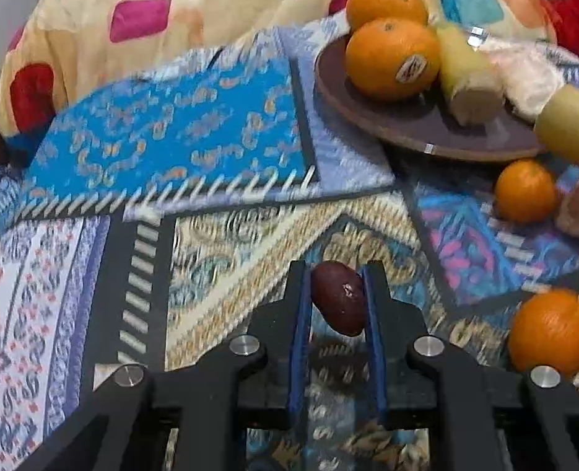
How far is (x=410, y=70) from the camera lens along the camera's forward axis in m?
0.201

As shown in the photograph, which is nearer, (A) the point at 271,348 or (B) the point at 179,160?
(A) the point at 271,348

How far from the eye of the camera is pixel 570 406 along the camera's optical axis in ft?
0.176

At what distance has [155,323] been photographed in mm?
159

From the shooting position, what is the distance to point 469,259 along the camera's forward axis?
0.164m

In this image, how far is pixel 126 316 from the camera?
16.1 cm

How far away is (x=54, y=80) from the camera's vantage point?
469mm

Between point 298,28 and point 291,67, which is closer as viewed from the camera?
point 291,67

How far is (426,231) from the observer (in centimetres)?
17.7

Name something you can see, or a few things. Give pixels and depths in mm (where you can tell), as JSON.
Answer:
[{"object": "brown plate", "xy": [400, 131]}, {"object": "small dark red fruit", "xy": [338, 296], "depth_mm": 118}, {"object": "patterned bedspread", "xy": [90, 261], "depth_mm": 180}]

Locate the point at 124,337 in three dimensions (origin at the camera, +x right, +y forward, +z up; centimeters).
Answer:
(-7.3, 15.4, -4.7)

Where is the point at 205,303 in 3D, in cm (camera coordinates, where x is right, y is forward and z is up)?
(-3.7, 16.4, -3.0)

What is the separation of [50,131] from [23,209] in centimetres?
9.4

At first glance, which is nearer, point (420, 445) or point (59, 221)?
point (420, 445)

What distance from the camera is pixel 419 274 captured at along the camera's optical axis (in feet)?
0.535

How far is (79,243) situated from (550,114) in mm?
252

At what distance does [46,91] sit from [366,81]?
512 millimetres

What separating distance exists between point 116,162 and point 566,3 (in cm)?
74.2
